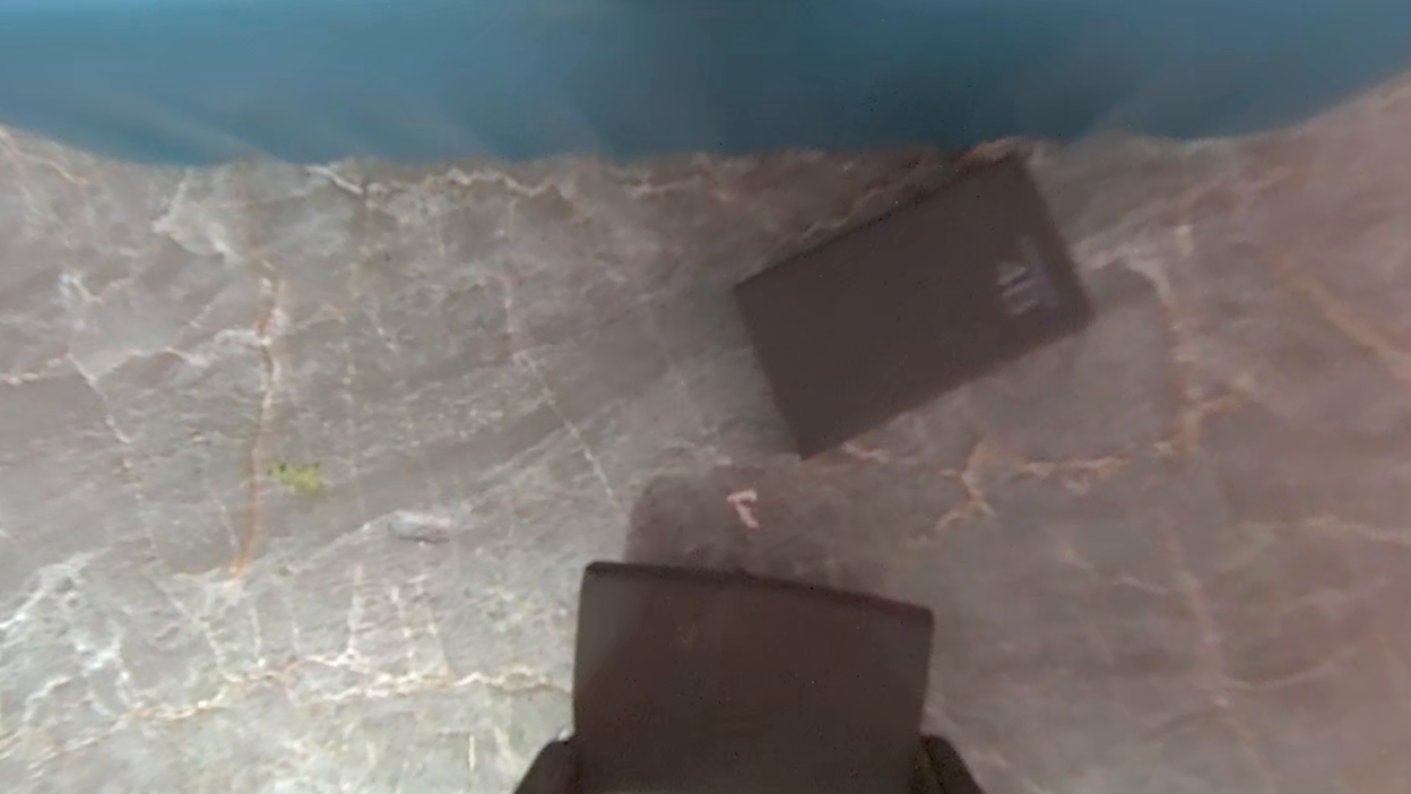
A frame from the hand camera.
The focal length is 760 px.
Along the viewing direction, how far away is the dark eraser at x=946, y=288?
10.3 cm

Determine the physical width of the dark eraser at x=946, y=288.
2.4 cm

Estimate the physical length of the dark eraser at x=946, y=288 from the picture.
4.4 cm

